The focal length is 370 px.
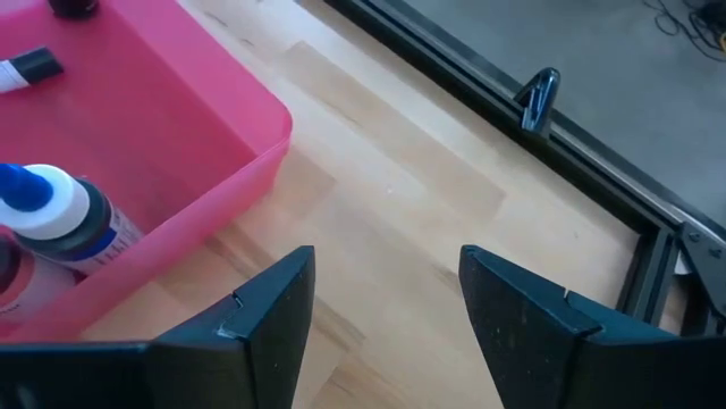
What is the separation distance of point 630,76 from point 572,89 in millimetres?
343

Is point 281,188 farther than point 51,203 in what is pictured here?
Yes

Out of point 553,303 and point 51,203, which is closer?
point 553,303

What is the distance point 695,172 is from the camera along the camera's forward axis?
153.0 centimetres

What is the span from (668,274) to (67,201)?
394 mm

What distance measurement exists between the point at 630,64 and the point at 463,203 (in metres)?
1.942

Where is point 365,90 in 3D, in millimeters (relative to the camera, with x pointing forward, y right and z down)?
(322, 4, -98)

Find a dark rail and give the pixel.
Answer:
[590, 148]

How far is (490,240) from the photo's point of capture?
0.951 ft

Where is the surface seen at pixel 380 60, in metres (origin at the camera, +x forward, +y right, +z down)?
(0.339, 0.017, -0.130)

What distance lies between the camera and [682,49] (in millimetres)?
1828

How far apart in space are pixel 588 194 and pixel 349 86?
231 millimetres

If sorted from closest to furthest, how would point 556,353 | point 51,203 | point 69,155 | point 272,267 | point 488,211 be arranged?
point 556,353, point 272,267, point 51,203, point 69,155, point 488,211

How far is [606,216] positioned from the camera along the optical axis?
1.067 ft

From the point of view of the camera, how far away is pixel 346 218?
271 mm

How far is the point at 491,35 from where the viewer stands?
159.9 cm

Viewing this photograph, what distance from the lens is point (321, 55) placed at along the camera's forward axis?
32.7 cm

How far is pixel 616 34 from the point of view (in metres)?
1.770
